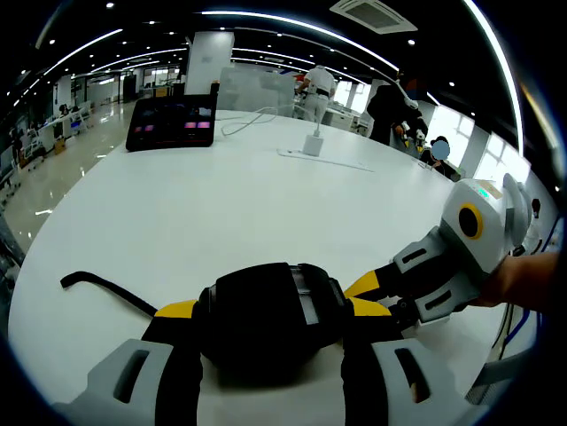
Where along the depth axis is the spot at pixel (351, 82), counting from the camera? Report lengths in centimeters. A rough figure will do. Write numbers in words.

Four hundred sixty-six centimetres

Where along the depth axis is the spot at pixel (142, 207), counting from the camera? Report lengths in centimeters. A rough figure will do. Write numbers in words.

Twenty centimetres

Where along the depth axis is the spot at pixel (295, 221), counting from the camera? Report lengths in centimeters. A rough figure will do. Write numbers in words.

Twenty-five centimetres

Where along the depth axis is the spot at pixel (366, 238), counting from the camera? Report lengths in centimeters. A rough figure will do. Write numbers in words.

Twenty-five centimetres

Where along the depth axis is the spot at pixel (286, 80), counting from the camera? Report lengths in centimeters. A rough figure will do. Write numbers in words.

Eighty-nine centimetres

Where along the depth axis is the spot at pixel (134, 288), counting from the camera? Report lengths in centimeters. A rough figure will do. Write numbers in words.

Twelve centimetres

